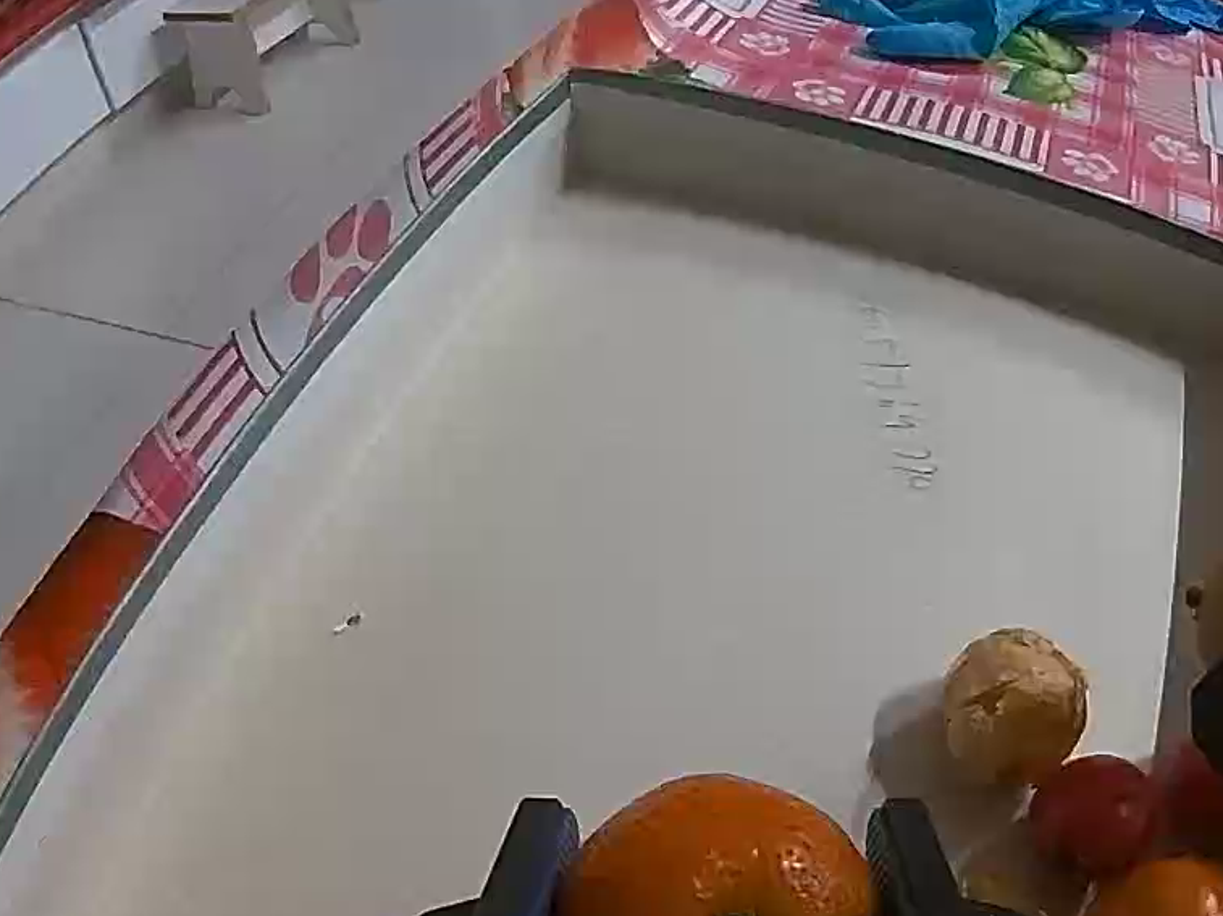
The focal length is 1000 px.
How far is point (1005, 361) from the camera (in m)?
0.239
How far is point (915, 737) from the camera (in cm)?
18.4
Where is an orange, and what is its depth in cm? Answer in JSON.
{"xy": [716, 913], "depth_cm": 9.6}
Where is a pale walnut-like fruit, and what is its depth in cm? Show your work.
Location: (1013, 687)
Edge pixels: (1014, 629), (1014, 782)
Size in the image = 782 - 629 = 153 px
Actual size: about 2.7 cm
Depth = focal length * actual size / size in the image = 1000 * 2.7 / 153 = 17.6 cm
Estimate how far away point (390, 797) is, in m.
0.175
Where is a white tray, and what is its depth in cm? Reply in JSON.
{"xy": [716, 409], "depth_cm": 22.8}
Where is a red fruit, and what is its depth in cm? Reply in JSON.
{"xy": [1094, 810], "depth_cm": 15.5}
